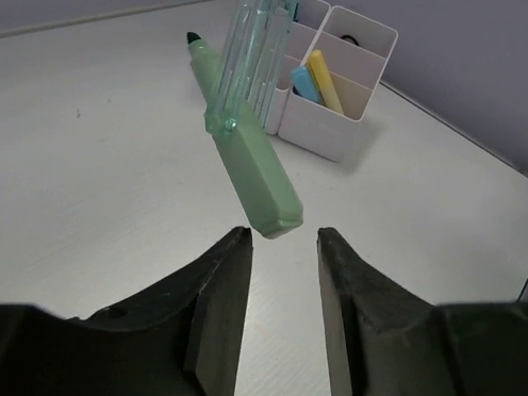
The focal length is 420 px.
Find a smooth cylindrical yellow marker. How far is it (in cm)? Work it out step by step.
Pixel: (317, 65)
Edge pixels: (312, 52), (335, 111)
Apparent size = sqrt((335 - 312)**2 + (111 - 52)**2) = 63 px
Physical size ~ 7.5 cm
Depth = focal length * physical size / apparent size = 420 * 7.5 / 63 = 50.0 cm
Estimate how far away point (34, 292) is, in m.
0.328
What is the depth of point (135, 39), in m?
0.623
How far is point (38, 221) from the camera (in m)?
0.372
